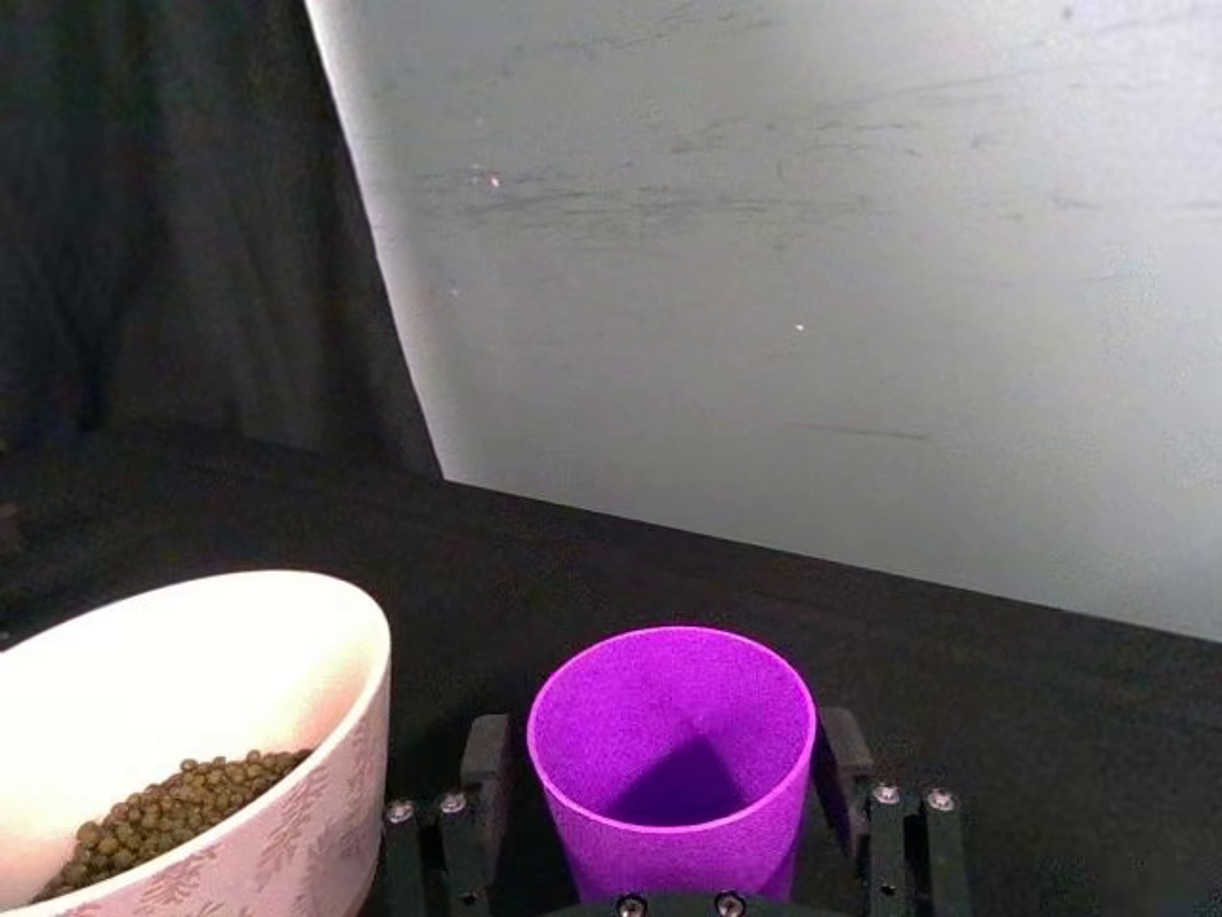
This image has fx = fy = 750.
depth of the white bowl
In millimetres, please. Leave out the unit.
243
